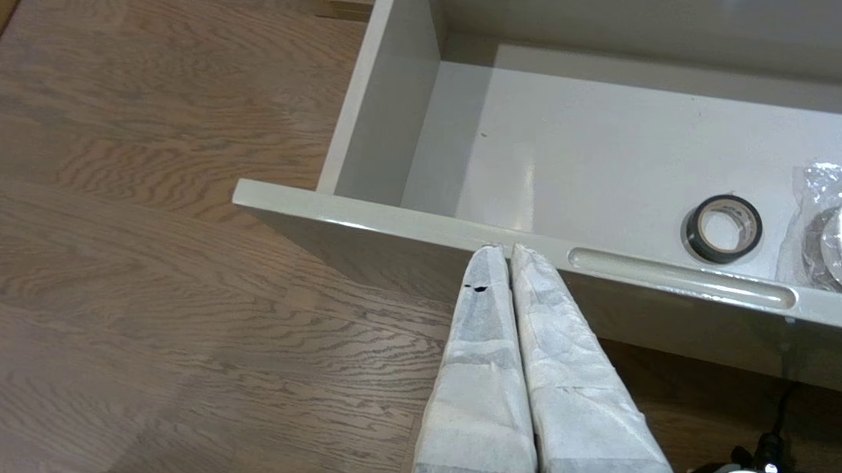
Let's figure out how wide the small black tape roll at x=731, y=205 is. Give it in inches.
Width-wise, the small black tape roll at x=731, y=205 comes in at 2.8 in.
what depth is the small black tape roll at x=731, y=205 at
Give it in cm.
Measured from the camera, the small black tape roll at x=731, y=205 is 48.8 cm away.
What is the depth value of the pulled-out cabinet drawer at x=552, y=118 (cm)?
Relative to the camera, the pulled-out cabinet drawer at x=552, y=118 sits at a depth of 54.1 cm.
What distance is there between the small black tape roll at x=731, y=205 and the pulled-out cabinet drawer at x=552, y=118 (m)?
The distance of the small black tape roll at x=731, y=205 from the pulled-out cabinet drawer at x=552, y=118 is about 0.202 m.
